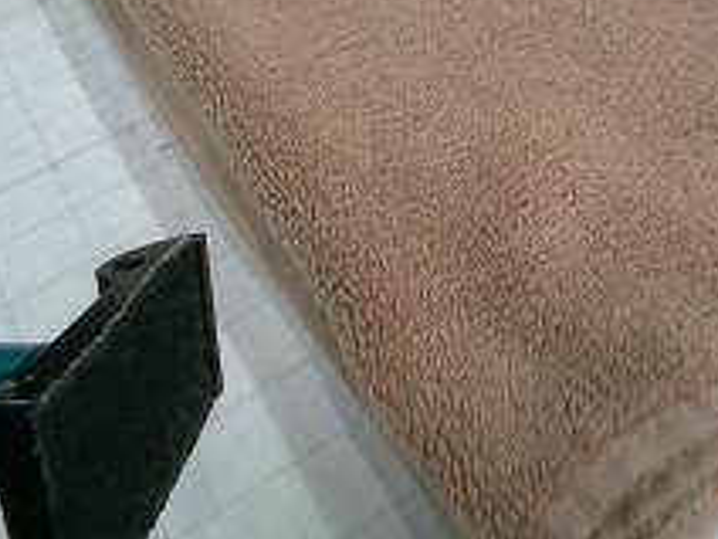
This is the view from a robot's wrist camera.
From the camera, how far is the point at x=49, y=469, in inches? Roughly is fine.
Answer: 3 inches.
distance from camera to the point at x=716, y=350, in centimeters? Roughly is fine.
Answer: 14 centimeters.
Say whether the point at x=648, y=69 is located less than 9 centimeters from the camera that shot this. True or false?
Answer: False.
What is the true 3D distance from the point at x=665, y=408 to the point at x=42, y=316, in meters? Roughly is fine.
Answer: 0.15 meters.
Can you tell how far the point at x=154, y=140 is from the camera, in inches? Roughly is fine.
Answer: 9 inches.
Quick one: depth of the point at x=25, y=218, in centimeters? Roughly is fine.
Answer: 21 centimeters.
